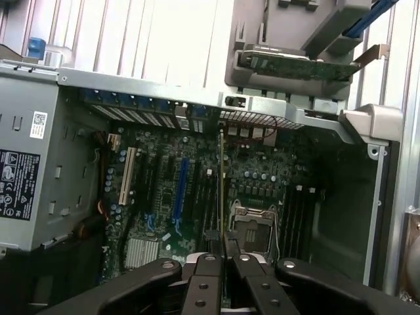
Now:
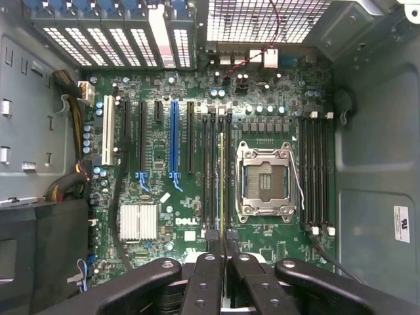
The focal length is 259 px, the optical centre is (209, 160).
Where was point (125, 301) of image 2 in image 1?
on the gripper
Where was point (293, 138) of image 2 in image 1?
[279, 203]
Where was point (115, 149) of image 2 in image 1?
[131, 192]
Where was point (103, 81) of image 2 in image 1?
[128, 132]
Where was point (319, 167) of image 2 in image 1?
[297, 229]
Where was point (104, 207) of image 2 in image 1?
[115, 237]
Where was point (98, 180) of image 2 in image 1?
[113, 215]
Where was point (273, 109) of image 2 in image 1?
[266, 177]
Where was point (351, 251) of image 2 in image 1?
hidden
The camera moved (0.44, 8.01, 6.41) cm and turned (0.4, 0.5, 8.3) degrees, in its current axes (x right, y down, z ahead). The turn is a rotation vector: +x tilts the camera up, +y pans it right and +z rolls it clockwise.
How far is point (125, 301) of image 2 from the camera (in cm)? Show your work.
In image 1: it moves with the camera, so can't triangulate
Depth by eye ~ 8.2 cm
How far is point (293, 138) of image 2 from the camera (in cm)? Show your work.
In image 1: (279, 203)
Lens distortion: small
With the camera's turn undone = (279, 203) rotated by (-0.4, -0.5, -8.3) degrees = (282, 194)
Parallax in y = 194 - 138 = 56 px
Pixels from centre = 194 - 160 = 34 px
Depth = (focal length * move down - pixels from centre * move ahead) / parallax = (259 * 8.01 - 34 * 6.41) / 56 = (2074.59 - 217.94) / 56 = 1856.65 / 56 = 33.2 cm
